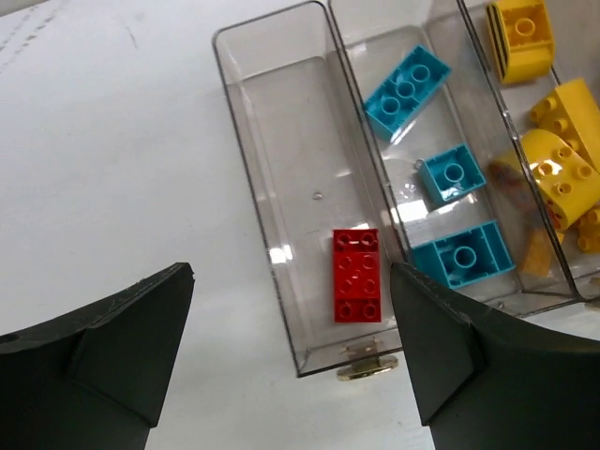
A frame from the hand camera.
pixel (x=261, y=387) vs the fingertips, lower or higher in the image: lower
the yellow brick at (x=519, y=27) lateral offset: right by 162 millimeters
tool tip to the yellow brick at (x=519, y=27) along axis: 195 millimeters
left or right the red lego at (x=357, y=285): right
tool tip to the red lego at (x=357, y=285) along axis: 44 millimeters
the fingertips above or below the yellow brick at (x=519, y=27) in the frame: below
